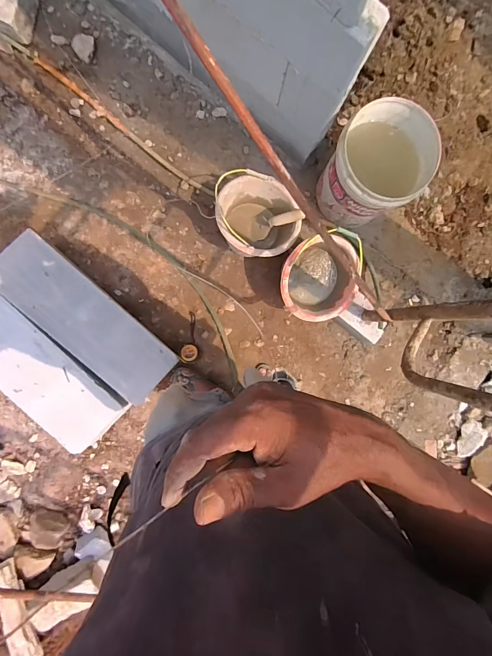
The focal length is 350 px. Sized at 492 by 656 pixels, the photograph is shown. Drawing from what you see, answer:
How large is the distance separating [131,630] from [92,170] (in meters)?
1.50

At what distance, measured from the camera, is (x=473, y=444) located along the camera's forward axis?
1477 mm

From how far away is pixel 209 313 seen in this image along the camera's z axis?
1.36 meters

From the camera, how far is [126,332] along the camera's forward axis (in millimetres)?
1126

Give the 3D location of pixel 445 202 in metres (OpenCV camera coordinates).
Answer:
(0.903, -0.567, 1.571)

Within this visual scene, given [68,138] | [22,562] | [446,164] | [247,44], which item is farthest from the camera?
[446,164]

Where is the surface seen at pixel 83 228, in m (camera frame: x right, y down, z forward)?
(-0.612, -0.375, 1.317)

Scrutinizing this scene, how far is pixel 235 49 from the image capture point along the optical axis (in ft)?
3.65

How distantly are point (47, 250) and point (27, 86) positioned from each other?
0.82 meters

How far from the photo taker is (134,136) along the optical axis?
1.42m

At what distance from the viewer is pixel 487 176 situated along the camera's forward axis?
1563 millimetres

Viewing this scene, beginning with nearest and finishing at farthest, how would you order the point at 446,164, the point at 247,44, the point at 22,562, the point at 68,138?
the point at 247,44 < the point at 22,562 < the point at 68,138 < the point at 446,164

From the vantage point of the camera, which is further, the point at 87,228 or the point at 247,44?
the point at 87,228

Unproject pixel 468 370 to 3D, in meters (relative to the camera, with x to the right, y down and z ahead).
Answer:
(0.983, 0.189, 1.522)

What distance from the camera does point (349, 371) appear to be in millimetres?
1482

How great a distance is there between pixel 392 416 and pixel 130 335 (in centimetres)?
113.1

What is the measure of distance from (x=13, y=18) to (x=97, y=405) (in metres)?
1.48

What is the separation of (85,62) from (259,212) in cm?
95.3

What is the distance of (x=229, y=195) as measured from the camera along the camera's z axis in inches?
50.96

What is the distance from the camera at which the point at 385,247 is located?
1.53 metres

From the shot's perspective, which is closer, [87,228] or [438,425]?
[87,228]

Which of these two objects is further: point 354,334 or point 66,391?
point 354,334

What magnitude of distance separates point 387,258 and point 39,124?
1540 millimetres
